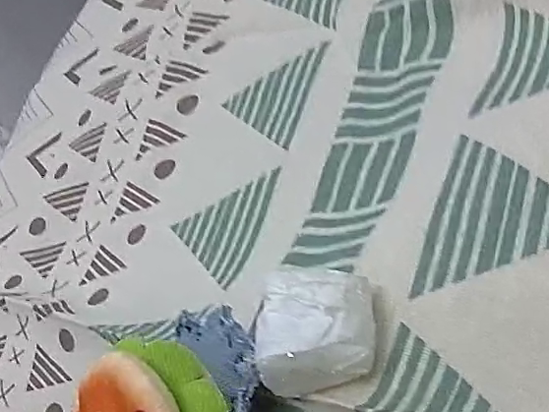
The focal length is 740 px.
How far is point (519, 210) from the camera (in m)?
0.243
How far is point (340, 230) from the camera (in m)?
0.318
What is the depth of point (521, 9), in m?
0.284
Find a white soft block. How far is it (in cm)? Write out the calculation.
Location: (317, 330)
Edge pixels: (251, 333), (378, 333)
Apparent size = 378 - 251 = 127 px
Physical size: about 4.6 cm
Distance = focal length * physical size / apparent size = 740 * 4.6 / 127 = 26.8 cm
